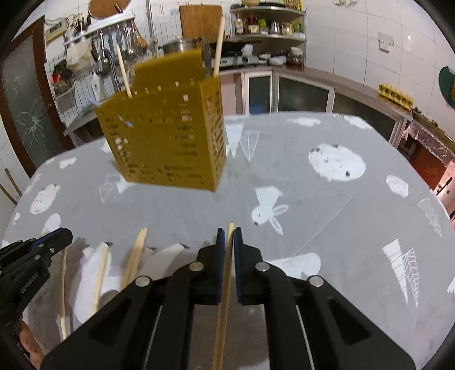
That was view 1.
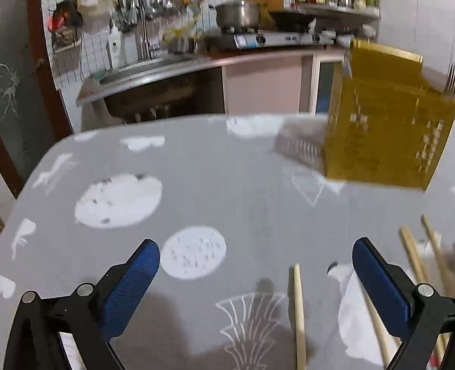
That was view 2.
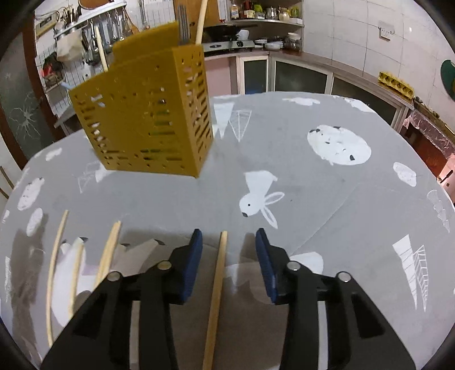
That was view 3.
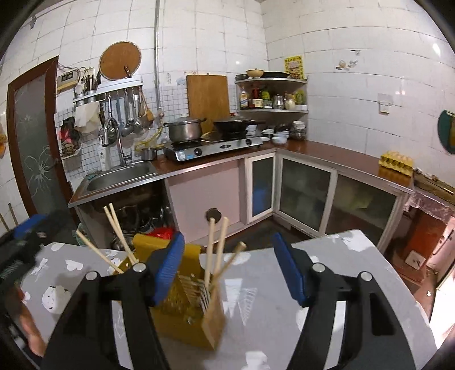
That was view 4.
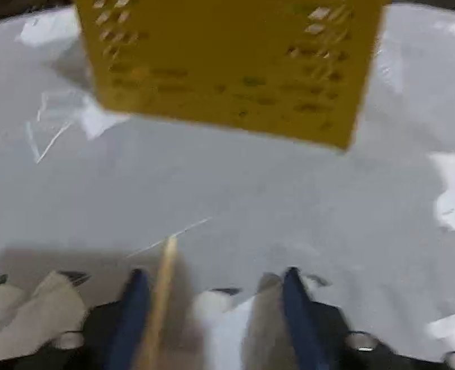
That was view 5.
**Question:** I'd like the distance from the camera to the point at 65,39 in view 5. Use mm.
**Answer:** 260 mm.

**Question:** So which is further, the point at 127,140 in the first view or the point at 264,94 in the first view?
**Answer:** The point at 264,94 in the first view.

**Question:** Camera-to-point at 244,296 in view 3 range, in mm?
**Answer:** 106 mm.

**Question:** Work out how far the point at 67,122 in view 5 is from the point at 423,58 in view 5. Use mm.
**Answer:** 270 mm.

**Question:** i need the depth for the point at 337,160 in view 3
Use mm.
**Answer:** 186 mm.

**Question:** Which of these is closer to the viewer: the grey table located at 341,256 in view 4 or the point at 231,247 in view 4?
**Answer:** The grey table located at 341,256 in view 4.

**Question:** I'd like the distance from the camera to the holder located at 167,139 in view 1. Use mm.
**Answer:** 178 mm.

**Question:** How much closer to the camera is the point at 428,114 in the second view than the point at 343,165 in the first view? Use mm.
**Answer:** 57 mm.

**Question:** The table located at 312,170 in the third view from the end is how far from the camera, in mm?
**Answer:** 177 mm.

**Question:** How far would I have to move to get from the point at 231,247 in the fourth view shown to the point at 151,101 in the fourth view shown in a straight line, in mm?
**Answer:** 1388 mm.

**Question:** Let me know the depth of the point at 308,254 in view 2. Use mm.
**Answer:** 194 mm.

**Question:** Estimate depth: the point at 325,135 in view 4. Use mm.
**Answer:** 1505 mm.

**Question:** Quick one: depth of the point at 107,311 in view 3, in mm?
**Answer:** 43 mm.

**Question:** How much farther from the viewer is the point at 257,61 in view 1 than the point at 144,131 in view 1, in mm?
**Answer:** 948 mm.

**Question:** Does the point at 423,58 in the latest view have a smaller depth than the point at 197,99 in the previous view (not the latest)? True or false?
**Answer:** True.

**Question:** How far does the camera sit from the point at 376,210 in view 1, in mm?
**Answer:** 170 mm.

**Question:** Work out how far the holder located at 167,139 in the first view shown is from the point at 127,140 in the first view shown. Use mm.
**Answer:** 63 mm.

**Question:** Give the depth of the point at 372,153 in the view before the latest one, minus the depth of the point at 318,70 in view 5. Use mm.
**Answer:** 975 mm.

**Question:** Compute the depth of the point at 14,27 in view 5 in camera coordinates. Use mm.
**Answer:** 290 mm.

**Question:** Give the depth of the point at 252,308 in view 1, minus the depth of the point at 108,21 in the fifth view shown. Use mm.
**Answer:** -35 mm.

